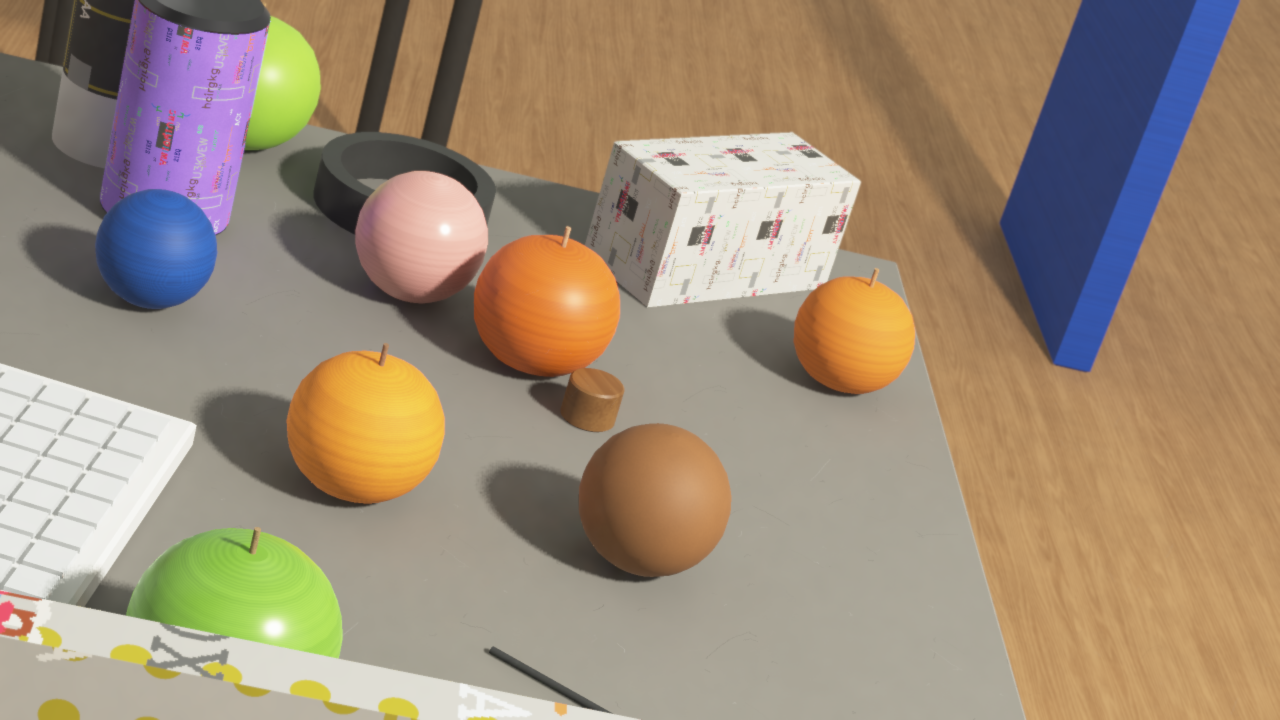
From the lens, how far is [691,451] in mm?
1014

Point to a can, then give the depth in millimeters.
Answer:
(186, 101), 1156 millimeters

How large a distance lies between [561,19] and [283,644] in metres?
2.738

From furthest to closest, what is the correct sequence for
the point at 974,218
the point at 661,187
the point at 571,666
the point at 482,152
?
the point at 974,218
the point at 482,152
the point at 661,187
the point at 571,666

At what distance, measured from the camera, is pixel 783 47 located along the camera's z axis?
366.0 centimetres

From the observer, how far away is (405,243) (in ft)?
3.835

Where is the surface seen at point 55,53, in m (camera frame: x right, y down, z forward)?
(-0.571, -0.300, 2.320)

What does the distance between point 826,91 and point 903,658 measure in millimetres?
2559

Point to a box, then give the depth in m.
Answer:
(720, 217), 1.274 m

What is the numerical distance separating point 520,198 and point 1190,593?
4.374 ft

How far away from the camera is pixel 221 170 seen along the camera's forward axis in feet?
3.891

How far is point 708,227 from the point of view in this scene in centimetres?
127.2

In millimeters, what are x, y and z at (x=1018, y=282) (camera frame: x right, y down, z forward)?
(493, -101, 3089)

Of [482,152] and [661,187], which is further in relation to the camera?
[482,152]

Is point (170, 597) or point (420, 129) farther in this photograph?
point (420, 129)

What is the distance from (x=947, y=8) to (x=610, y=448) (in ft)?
10.373

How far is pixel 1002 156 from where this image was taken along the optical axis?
3492mm

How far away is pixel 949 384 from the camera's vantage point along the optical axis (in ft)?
9.069

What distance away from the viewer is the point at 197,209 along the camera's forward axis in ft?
3.671
